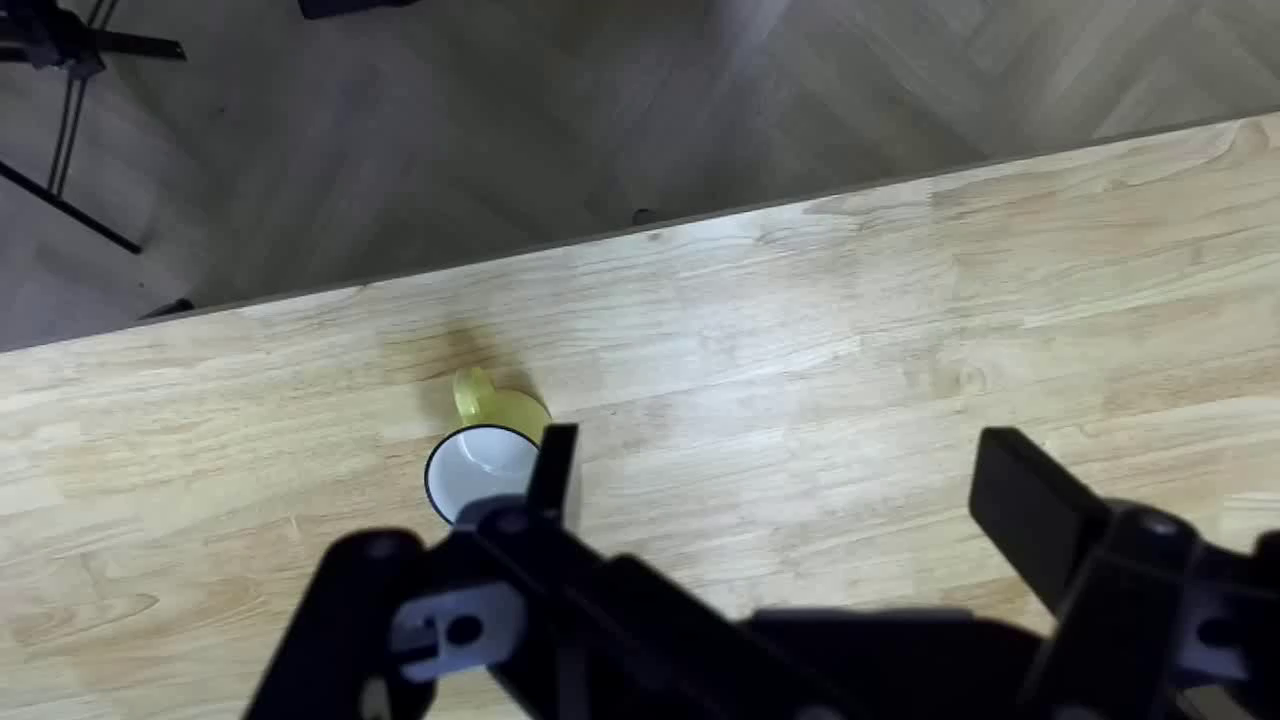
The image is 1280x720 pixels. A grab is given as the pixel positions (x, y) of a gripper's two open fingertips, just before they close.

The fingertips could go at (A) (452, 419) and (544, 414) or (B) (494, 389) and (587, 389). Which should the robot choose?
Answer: A

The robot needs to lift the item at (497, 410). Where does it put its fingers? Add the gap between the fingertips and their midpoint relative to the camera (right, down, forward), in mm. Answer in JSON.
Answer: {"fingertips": [[472, 436], [515, 385]], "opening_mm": 55, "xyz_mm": [-115, 36, 557]}

